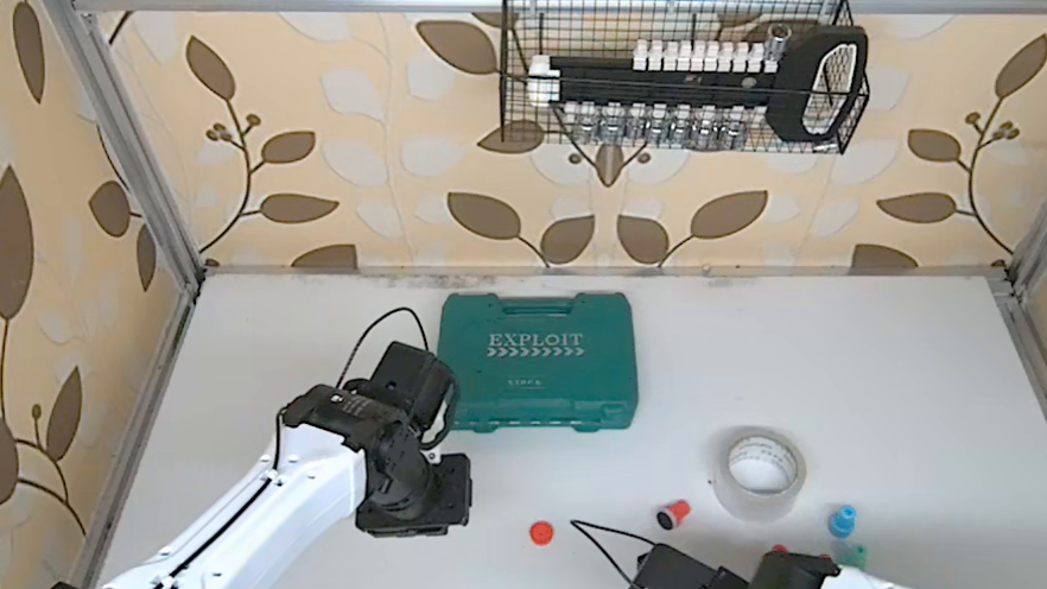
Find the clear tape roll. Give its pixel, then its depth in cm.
(761, 474), 101.6 cm
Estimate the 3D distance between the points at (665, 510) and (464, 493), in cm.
29.2
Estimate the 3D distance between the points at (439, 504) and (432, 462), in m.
0.040
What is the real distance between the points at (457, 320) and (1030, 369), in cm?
74.9
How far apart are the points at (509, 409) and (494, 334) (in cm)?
11.0
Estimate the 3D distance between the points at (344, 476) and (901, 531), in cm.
65.9
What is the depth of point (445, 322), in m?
1.118
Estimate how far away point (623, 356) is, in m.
1.102
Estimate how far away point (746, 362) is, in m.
1.178
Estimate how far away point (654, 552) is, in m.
0.661
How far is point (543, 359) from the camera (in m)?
1.071
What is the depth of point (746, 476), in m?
1.020
